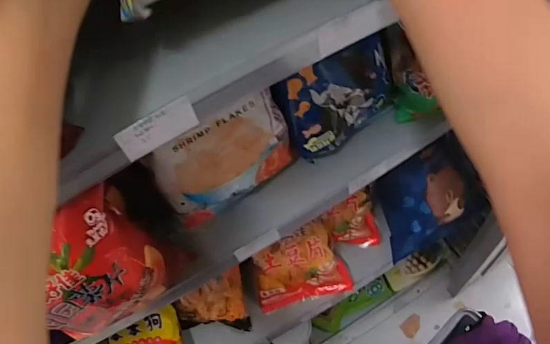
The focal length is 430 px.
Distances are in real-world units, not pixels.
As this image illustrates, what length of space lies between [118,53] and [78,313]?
0.212m

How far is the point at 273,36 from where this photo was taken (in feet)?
0.941

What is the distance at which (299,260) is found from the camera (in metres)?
0.595

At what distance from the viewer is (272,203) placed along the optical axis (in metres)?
0.463

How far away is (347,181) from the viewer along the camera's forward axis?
469mm

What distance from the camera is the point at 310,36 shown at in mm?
281

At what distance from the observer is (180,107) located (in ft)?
0.846

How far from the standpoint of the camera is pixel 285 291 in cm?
62.3

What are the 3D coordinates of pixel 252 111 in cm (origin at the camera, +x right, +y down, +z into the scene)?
(-2.1, -5.6, 39.3)

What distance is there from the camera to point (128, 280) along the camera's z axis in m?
0.328

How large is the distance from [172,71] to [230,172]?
153 mm

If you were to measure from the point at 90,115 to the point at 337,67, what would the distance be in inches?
9.72

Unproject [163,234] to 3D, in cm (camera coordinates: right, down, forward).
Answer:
(-12.3, 7.0, 45.9)

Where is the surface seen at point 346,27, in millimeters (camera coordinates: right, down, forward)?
(50, -101, 284)

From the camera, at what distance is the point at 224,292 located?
0.604 m
